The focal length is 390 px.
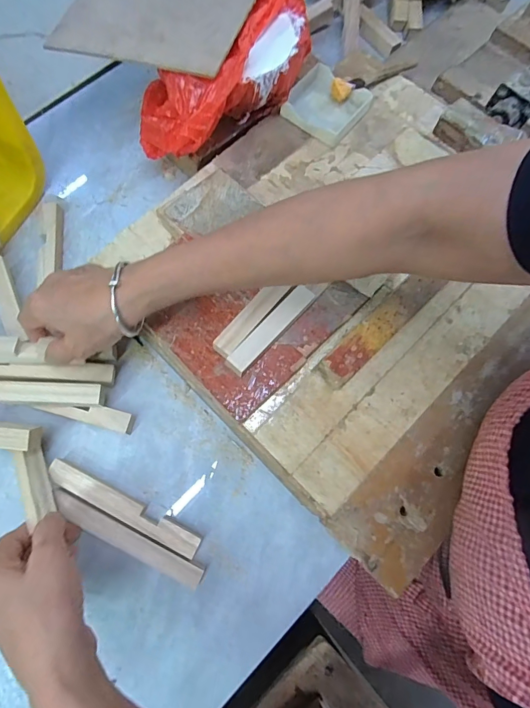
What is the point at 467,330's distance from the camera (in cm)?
38.5

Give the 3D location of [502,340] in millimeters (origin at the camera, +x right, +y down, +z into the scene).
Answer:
(234, -13, 411)

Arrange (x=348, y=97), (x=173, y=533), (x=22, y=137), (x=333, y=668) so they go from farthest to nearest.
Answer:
(x=333, y=668)
(x=348, y=97)
(x=22, y=137)
(x=173, y=533)

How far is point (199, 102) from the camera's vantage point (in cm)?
35.5

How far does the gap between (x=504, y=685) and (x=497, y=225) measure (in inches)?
9.77

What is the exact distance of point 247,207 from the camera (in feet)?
1.251

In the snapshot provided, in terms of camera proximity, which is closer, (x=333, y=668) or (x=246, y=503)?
(x=246, y=503)

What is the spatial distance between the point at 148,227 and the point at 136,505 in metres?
0.267

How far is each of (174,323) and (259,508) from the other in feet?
0.614

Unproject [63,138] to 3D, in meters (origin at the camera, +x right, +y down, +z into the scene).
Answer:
(-0.249, -0.262, 0.462)

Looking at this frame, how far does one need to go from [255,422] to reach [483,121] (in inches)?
15.27

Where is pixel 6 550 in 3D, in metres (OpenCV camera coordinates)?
(-0.189, 0.143, 0.263)

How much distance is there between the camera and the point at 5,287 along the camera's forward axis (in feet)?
1.222

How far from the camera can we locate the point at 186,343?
335 millimetres

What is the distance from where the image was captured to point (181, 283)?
0.878ft

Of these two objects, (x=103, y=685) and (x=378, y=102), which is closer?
(x=103, y=685)

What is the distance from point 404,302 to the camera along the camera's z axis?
1.201 ft

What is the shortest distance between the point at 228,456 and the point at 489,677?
23.0 centimetres

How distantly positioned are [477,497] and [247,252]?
0.220 m

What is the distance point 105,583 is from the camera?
12.89 inches

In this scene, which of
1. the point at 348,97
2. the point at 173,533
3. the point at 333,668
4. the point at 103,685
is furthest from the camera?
the point at 333,668

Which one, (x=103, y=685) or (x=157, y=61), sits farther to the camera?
(x=157, y=61)

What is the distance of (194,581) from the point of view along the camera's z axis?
1.039ft
